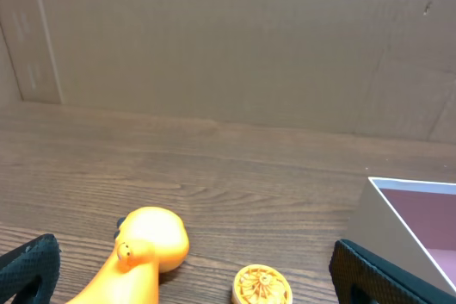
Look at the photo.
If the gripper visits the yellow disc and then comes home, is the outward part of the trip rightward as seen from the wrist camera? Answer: yes
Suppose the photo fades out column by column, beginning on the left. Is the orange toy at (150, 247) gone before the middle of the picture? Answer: yes
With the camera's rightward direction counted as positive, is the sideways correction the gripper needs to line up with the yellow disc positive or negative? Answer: positive
